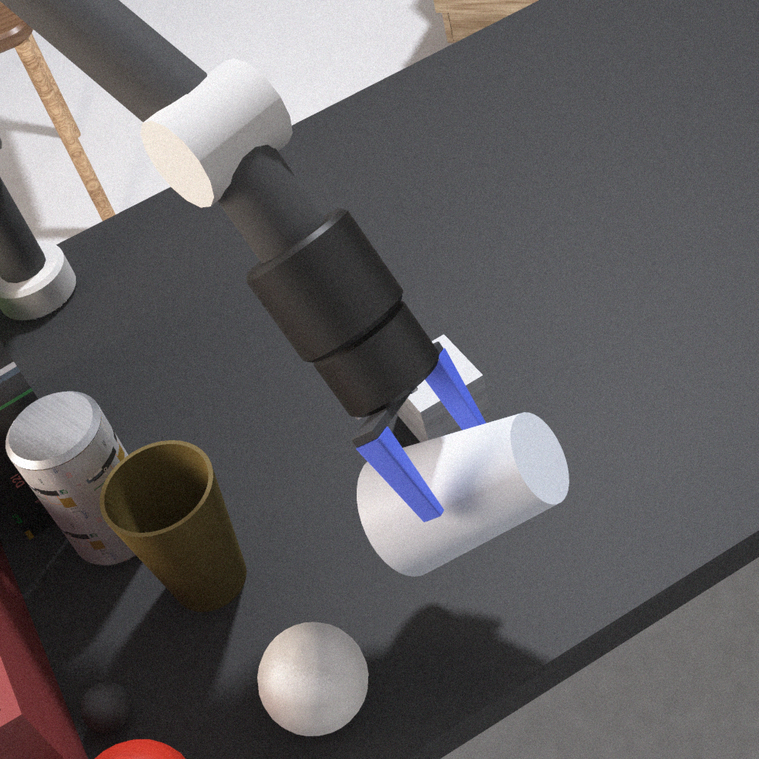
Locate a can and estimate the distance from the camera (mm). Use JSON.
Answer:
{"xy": [70, 469], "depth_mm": 771}

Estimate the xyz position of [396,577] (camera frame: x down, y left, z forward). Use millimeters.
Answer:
(132, -11, 795)

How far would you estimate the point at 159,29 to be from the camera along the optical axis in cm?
278.0

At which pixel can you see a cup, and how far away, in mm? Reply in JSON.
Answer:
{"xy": [186, 546], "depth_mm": 742}

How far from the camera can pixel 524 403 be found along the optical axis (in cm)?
87.0

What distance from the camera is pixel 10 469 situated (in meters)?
0.837

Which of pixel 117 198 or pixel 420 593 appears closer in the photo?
pixel 420 593

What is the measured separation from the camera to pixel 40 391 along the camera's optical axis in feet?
3.246

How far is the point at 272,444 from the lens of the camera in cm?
89.6

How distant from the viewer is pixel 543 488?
65.0cm

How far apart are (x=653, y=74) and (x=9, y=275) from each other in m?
0.603

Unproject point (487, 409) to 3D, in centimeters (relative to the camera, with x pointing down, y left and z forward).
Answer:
(2.1, -7.7, 85.3)

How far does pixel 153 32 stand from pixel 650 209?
48.4 cm

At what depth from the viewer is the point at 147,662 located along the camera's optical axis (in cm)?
79.3

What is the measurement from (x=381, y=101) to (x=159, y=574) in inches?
22.50

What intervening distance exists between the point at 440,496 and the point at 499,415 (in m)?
0.216

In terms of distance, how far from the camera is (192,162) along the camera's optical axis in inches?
24.03

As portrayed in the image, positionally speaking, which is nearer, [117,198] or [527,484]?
[527,484]

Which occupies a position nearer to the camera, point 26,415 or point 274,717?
point 274,717
